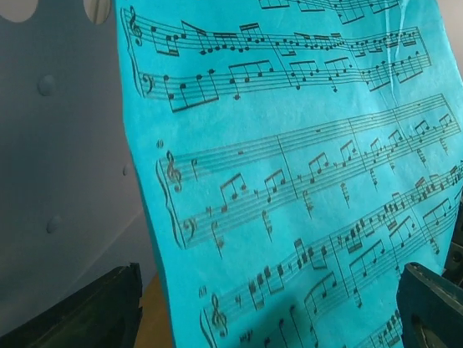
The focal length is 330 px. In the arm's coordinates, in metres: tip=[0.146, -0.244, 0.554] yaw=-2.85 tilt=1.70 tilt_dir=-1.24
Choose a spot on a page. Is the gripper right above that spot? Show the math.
Page: pixel (291, 155)
Spot straight below the gripper: (265, 289)
Gap right in the image ≈ -0.001 m
Gap up in the image ≈ 0.028 m
Image right, in the arm's axes = (cos(yaw), sin(yaw)) = (cos(-2.85), sin(-2.85)) = (-0.958, -0.287)
Image up, in the arm's axes = (-sin(yaw), cos(yaw)) = (0.287, -0.958)
Move = gap right × image right + gap up × image up = -0.001 × (-0.958, -0.287) + 0.028 × (0.287, -0.958) = (0.009, -0.027) m
Target = tip + move = (0.146, -0.244) + (0.009, -0.027) = (0.155, -0.271) m
Length of the move = √(0.009² + (-0.027)²) = 0.028 m
Lined up (within 0.02 m)? 0.028 ≥ 0.02, so no
